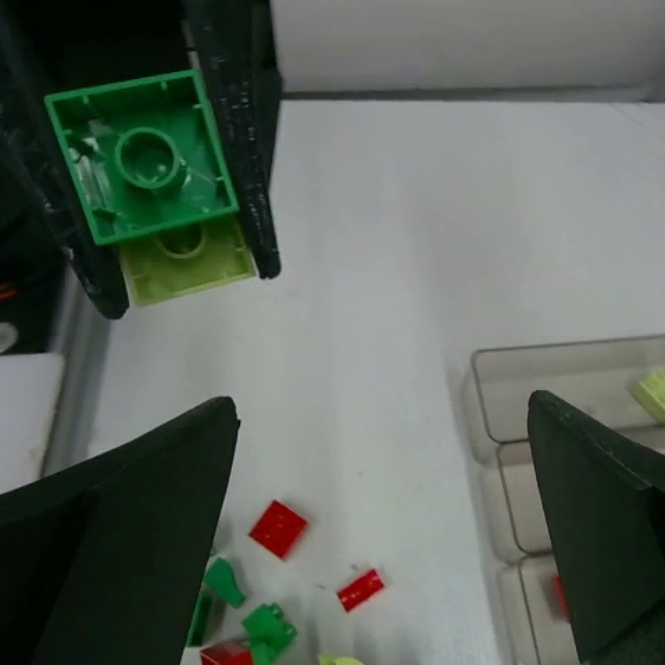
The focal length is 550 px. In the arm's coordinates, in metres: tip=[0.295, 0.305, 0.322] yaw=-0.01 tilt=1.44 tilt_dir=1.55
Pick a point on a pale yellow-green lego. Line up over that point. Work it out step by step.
Pale yellow-green lego: pixel (662, 394)
Spot straight below the gripper: (350, 578)
Error right in the image ≈ 0.265 m
Error up in the image ≈ 0.146 m
Image right, in the arm's axes = (cos(yaw), sin(yaw)) = (cos(-0.01), sin(-0.01)) = (1.000, -0.010)
Image up, in the arm's axes = (-sin(yaw), cos(yaw)) = (0.010, 1.000)
Move = error right * image right + error up * image up = 0.265 * (1.000, -0.010) + 0.146 * (0.010, 1.000) = (0.266, 0.143) m
New position = tip + move = (0.295, 0.305) + (0.266, 0.143) = (0.561, 0.448) m
Distance to move = sqrt(0.266^2 + 0.143^2) = 0.302 m
Lined up already (within 0.02 m)? 0.302 >= 0.02, so no
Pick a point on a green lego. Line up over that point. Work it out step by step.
Green lego: pixel (221, 575)
Spot straight below the gripper: (350, 578)
Error right in the image ≈ -0.090 m
Error up in the image ≈ -0.002 m
Image right, in the arm's axes = (cos(yaw), sin(yaw)) = (cos(-0.01), sin(-0.01)) = (1.000, -0.010)
Image up, in the arm's axes = (-sin(yaw), cos(yaw)) = (0.010, 1.000)
Move = error right * image right + error up * image up = -0.090 * (1.000, -0.010) + (-0.002) * (0.010, 1.000) = (-0.090, -0.001) m
New position = tip + move = (0.295, 0.305) + (-0.090, -0.001) = (0.205, 0.304) m
Distance to move = sqrt((-0.090)^2 + (-0.001)^2) = 0.090 m
Lined up already (within 0.02 m)? 0.090 >= 0.02, so no
